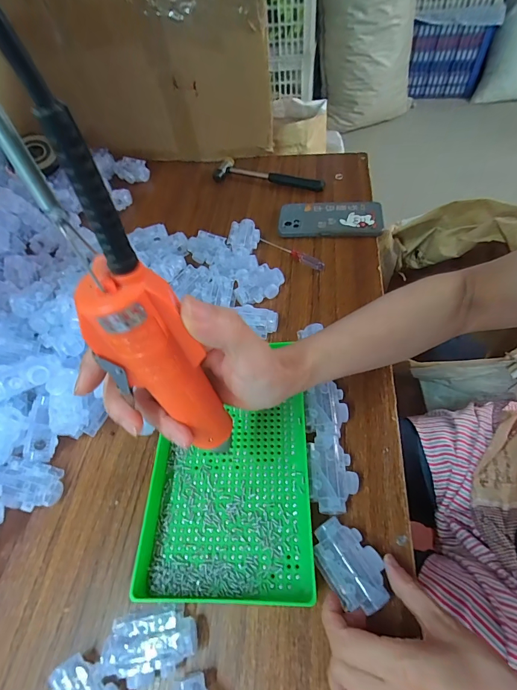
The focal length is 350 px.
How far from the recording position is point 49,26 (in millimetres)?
554

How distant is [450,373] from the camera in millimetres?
498

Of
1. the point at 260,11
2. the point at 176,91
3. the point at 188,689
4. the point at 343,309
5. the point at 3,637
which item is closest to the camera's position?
the point at 188,689

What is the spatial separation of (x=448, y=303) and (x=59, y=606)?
442 mm

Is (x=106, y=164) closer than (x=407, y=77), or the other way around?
(x=106, y=164)

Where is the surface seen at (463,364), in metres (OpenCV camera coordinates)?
(0.288, 0.028, 0.497)

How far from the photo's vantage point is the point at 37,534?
35.0cm

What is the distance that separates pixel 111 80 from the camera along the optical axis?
23.78 inches

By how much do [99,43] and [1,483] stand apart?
64.9 centimetres

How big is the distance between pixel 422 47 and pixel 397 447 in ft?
7.205

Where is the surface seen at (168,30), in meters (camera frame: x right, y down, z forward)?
(-0.138, -0.483, 0.542)

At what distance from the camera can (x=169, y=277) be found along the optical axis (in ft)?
1.611

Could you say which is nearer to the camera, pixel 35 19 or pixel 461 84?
pixel 35 19

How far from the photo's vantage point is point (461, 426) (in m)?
0.454

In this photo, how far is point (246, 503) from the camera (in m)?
0.334

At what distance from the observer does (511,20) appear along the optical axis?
1577mm

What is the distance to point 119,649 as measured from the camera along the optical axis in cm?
27.1

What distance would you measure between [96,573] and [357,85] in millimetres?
2095

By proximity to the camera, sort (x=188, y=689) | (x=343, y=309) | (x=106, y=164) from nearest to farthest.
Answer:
(x=188, y=689), (x=343, y=309), (x=106, y=164)

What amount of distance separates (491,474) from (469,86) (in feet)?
7.383

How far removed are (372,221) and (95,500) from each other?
0.521m

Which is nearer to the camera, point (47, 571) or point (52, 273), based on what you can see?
point (47, 571)

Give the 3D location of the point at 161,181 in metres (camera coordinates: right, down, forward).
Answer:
(-0.189, -0.320, 0.689)
